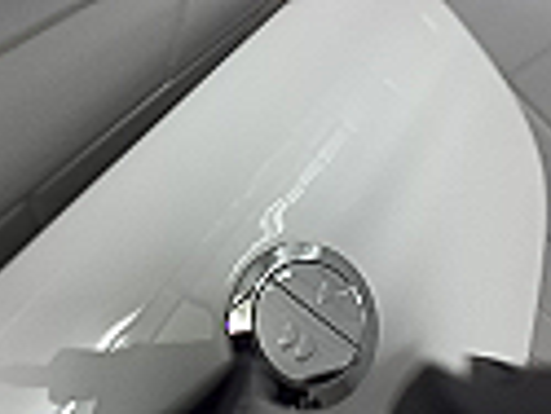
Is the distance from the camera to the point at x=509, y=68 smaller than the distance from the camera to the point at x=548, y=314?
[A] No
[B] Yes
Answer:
[B] Yes
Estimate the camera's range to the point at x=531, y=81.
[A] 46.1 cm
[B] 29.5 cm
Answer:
[B] 29.5 cm
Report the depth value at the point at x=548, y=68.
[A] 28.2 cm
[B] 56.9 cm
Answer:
[A] 28.2 cm
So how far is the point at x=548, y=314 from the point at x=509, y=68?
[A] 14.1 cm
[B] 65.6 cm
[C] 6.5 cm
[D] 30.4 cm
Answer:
[D] 30.4 cm
